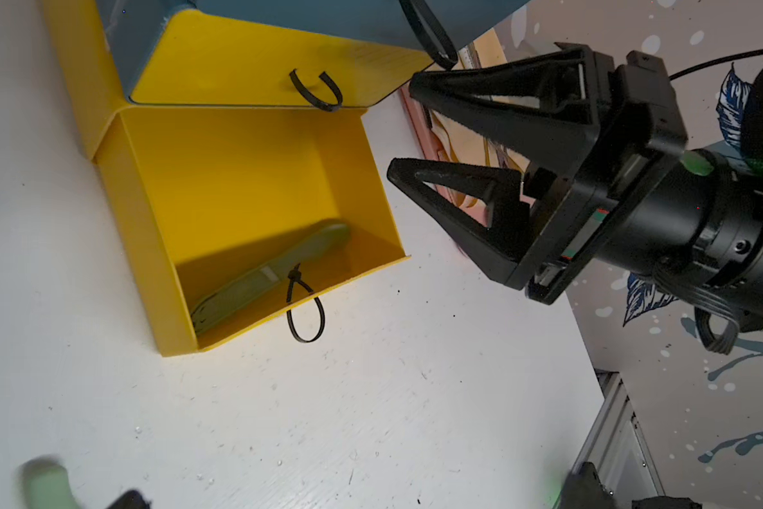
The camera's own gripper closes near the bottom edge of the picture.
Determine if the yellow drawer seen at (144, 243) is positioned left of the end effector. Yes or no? yes
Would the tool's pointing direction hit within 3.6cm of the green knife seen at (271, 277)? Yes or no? no
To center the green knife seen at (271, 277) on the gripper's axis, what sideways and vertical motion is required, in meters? left 0.062m, down 0.066m
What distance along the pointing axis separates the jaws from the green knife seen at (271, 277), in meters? 0.215m
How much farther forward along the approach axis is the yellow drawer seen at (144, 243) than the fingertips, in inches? 6.2in
